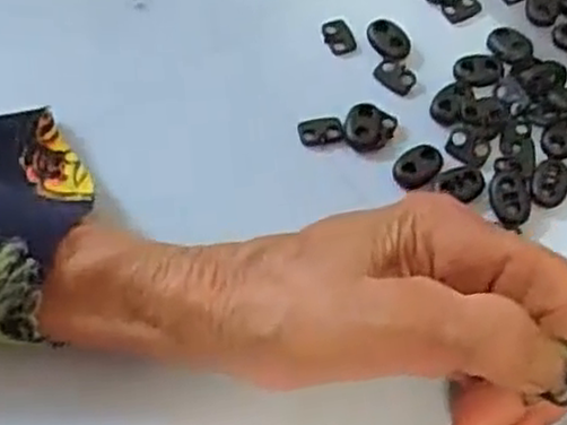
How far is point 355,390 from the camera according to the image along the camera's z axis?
0.27 metres

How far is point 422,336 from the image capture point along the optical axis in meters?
0.22

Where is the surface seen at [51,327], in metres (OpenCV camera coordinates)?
(-0.074, 0.037, 0.268)

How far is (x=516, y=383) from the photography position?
224 mm

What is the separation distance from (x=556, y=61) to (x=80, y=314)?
0.22 metres

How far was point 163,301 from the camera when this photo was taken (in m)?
0.25

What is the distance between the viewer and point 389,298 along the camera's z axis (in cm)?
22.2

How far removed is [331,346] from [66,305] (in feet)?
0.29

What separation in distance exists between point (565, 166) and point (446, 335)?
142 millimetres

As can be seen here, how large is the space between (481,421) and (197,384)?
96mm

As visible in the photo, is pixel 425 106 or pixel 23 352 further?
pixel 425 106

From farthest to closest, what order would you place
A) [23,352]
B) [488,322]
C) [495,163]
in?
[495,163] > [23,352] > [488,322]

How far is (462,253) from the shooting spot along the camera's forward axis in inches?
9.27

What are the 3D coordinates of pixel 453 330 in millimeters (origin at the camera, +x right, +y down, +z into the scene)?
(45, 32, 215)

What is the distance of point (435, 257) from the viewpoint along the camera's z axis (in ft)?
0.78

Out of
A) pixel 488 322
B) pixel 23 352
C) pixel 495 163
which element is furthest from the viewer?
pixel 495 163

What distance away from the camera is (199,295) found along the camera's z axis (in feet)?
0.79

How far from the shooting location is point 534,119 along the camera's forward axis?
1.103 feet

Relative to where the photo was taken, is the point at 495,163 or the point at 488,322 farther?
the point at 495,163

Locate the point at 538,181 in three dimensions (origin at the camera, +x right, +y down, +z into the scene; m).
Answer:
(0.103, -0.013, 0.325)

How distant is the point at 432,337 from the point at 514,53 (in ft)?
0.60

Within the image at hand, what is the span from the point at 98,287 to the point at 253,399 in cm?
6.5
